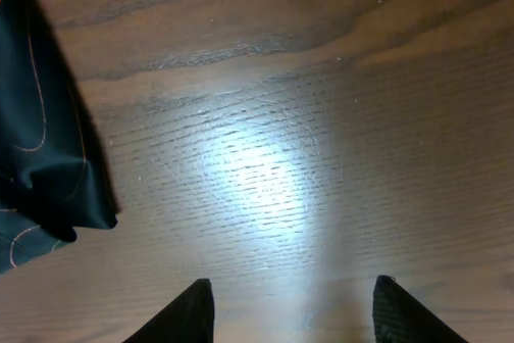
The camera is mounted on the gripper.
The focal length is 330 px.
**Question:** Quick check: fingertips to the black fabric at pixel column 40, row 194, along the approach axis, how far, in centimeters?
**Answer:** Projected onto the approach axis, the distance from the fingertips to the black fabric at pixel column 40, row 194 comes to 10.3 cm.

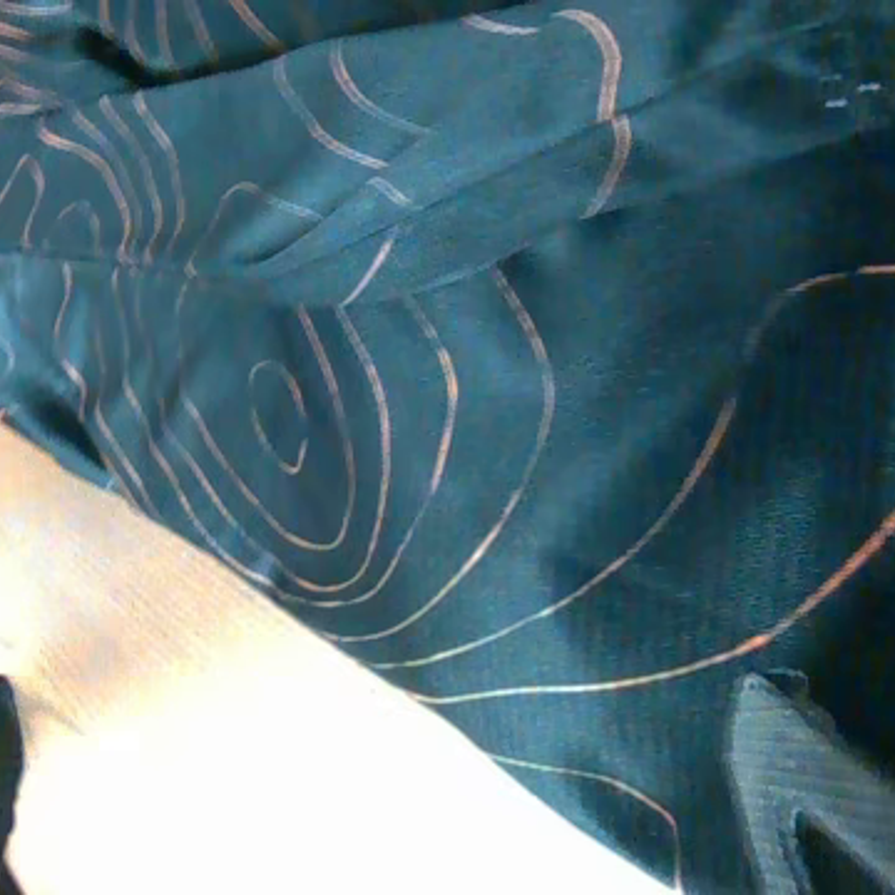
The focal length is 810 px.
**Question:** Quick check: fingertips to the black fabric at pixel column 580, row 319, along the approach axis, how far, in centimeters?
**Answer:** Projected onto the approach axis, the distance from the fingertips to the black fabric at pixel column 580, row 319 comes to 4.2 cm.

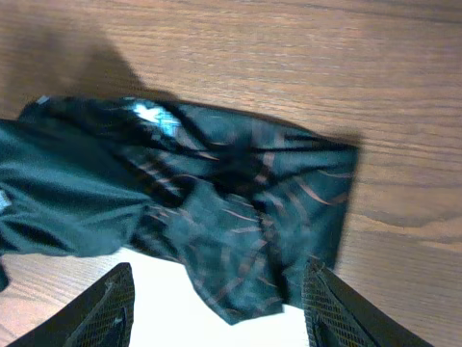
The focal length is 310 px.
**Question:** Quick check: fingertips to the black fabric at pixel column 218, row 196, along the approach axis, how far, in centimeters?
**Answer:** Projected onto the approach axis, the distance from the fingertips to the black fabric at pixel column 218, row 196 comes to 19.7 cm.

